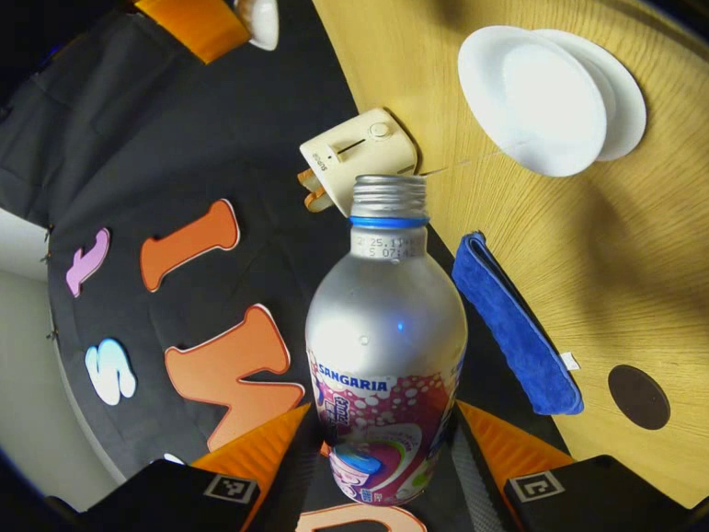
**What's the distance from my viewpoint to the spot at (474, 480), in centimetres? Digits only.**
6.6

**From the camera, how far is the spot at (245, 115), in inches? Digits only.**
20.0

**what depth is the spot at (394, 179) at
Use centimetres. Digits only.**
8.6

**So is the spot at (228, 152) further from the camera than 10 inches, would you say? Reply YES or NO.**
YES

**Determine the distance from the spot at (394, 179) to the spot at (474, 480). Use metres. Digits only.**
0.116

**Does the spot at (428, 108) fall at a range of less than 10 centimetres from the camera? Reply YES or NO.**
NO

